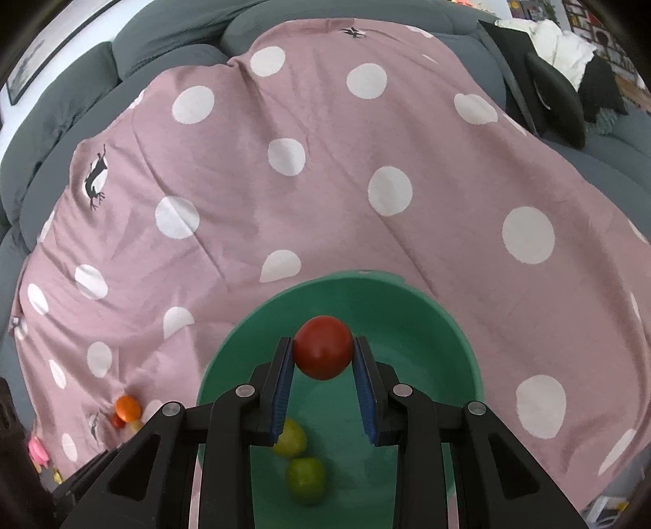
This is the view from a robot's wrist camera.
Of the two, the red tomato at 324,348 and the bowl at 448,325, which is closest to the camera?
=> red tomato
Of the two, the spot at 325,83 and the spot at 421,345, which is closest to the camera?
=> spot at 421,345
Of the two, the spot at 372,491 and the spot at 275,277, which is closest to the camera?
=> spot at 372,491
